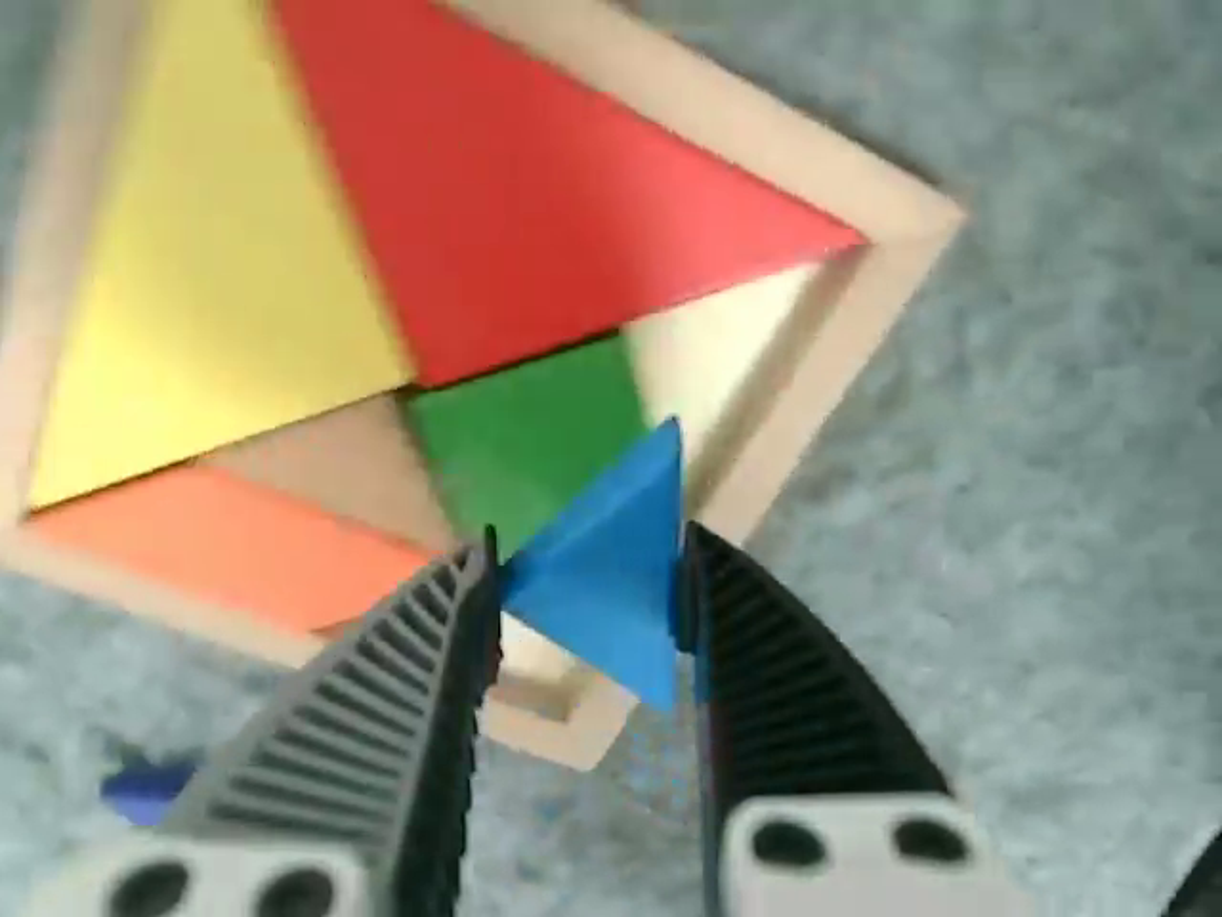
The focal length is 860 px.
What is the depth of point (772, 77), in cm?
12.2
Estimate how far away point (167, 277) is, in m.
0.126
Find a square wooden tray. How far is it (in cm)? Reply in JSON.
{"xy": [562, 715], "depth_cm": 16.6}
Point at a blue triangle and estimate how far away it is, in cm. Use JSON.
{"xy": [592, 581], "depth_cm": 12.4}
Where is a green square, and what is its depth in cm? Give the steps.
Position in the image: (520, 438)
Edges: (438, 481), (641, 421)
Size in pixels = √((641 - 438)² + (481 - 421)²) = 212 px
Actual size ≈ 3.5 cm
Depth = focal length · actual size / size in pixels = 860 · 3.5 / 212 = 14.2 cm
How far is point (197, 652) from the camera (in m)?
0.168
